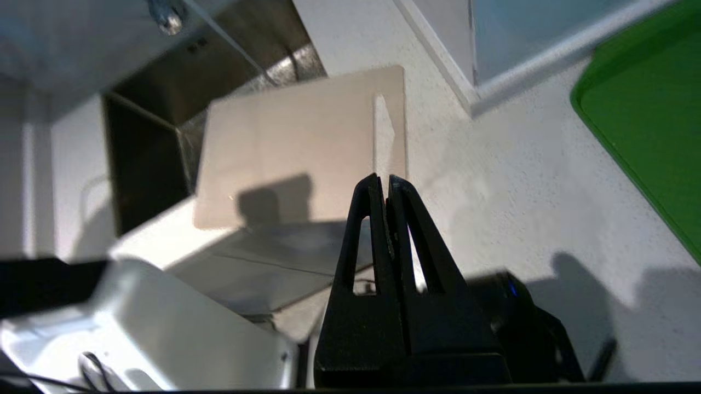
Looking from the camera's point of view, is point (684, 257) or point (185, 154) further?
point (185, 154)

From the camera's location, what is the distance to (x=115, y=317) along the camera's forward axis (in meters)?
0.275

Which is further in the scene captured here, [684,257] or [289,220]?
[289,220]

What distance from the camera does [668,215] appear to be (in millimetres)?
389

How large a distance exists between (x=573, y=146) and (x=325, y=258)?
2.289 ft

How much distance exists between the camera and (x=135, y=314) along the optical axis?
290 mm

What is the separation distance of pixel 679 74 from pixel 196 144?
38.62 inches

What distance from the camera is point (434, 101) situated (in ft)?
1.762

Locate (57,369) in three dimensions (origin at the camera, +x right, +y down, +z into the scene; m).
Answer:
(-0.260, 0.150, 0.306)

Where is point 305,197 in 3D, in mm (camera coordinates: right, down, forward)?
(-75, -4, 565)

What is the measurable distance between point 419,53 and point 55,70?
87.6 centimetres

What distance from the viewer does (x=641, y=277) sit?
0.383 meters

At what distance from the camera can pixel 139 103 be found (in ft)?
2.900

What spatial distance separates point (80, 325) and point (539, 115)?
1.842 ft

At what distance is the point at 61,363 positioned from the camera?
1.000 ft

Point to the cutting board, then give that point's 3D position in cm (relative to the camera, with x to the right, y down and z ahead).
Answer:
[296,148], at (-9.6, -8.9, 60.1)

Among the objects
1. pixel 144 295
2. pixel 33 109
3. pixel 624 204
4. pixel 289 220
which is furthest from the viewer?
pixel 33 109

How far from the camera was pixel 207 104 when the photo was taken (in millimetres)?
960
